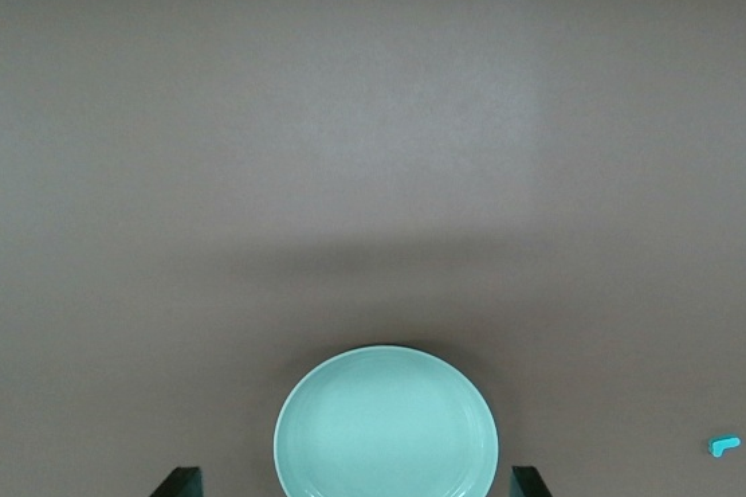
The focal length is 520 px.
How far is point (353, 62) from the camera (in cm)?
41.9
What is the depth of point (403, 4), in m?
0.410
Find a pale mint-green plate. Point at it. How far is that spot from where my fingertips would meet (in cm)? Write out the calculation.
Where the fingertips would meet: at (357, 478), depth ≈ 16.4 cm
Pale mint-green plate: at (384, 439), depth ≈ 47.8 cm
Ahead = object depth - fingertip depth = 47.8 - 16.4 = 31.4 cm
Right of the fingertips ≈ 0.5 cm
Down from the fingertips ≈ 8.4 cm
Straight-line distance = sqrt(ahead^2 + right^2 + down^2) = sqrt(31.4^2 + 0.5^2 + 8.4^2) = 32.5 cm
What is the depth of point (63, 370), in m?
0.475
